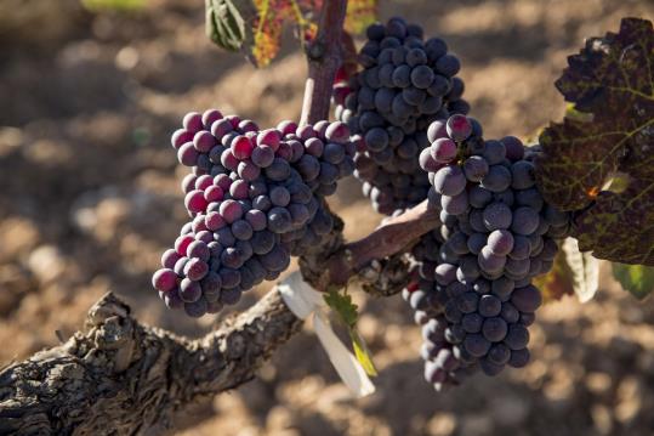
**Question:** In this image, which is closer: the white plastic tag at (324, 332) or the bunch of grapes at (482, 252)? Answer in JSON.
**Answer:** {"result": "bunch of grapes"}

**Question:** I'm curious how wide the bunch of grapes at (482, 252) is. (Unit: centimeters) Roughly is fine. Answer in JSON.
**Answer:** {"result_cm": 8}

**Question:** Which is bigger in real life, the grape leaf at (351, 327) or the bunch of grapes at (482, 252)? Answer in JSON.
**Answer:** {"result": "bunch of grapes"}

